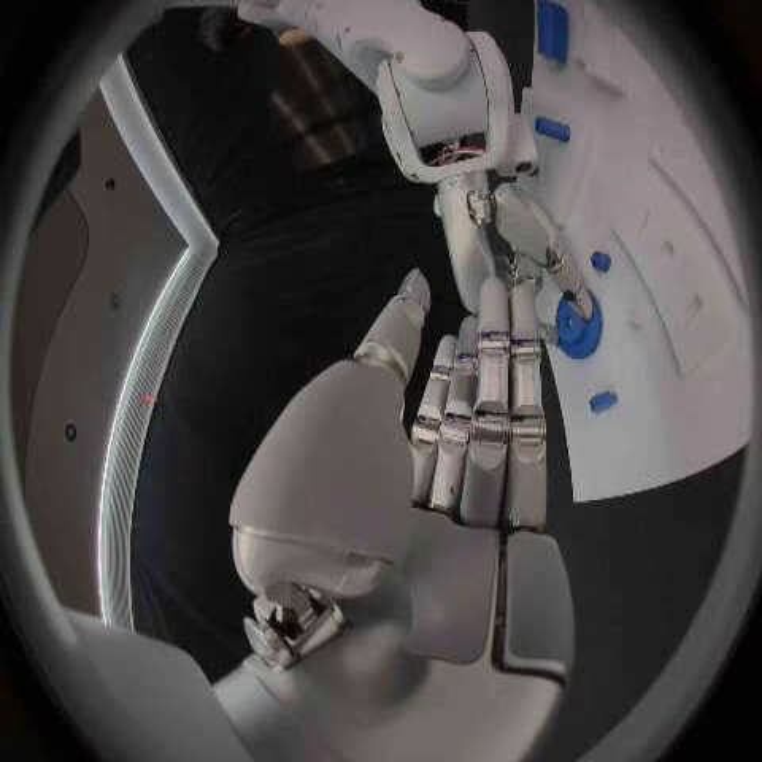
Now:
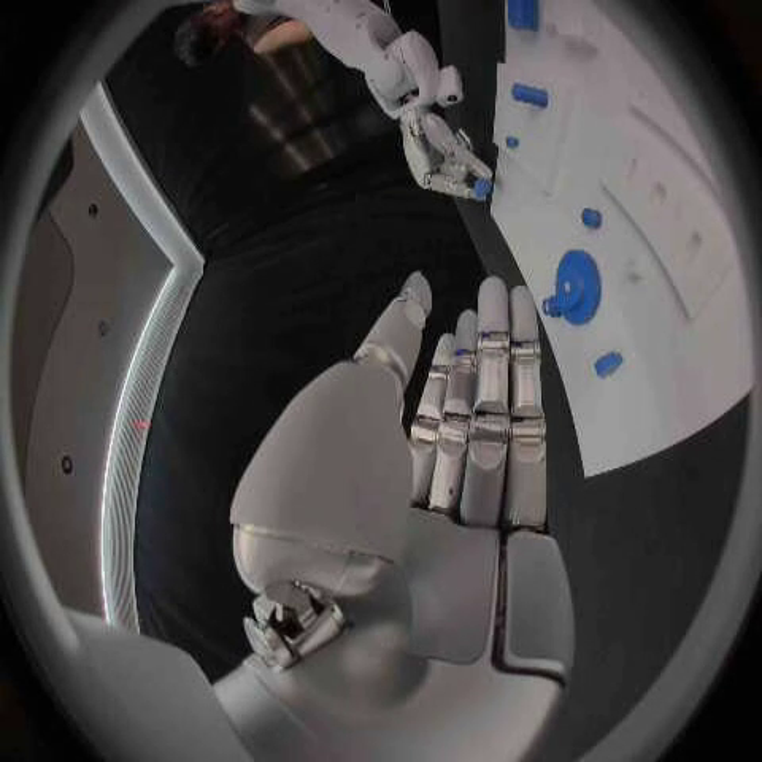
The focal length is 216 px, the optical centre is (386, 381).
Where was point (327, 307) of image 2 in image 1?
[338, 303]
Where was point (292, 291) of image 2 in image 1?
[304, 283]
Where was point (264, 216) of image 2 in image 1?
[280, 205]
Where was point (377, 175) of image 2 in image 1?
[394, 175]
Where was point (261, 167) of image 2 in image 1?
[279, 156]
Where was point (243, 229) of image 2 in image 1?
[259, 216]
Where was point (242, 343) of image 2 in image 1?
[251, 330]
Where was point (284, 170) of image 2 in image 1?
[304, 161]
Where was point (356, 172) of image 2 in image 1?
[374, 170]
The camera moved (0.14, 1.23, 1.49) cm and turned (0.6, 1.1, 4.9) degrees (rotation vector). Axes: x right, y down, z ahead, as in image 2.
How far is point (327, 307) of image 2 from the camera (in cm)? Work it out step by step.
Match in image 1: (338, 303)
Lens distortion: too large to triangulate
Depth ~ 80.9 cm
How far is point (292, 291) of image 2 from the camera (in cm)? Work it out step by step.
Match in image 1: (304, 283)
Lens distortion: too large to triangulate
Depth ~ 88.0 cm
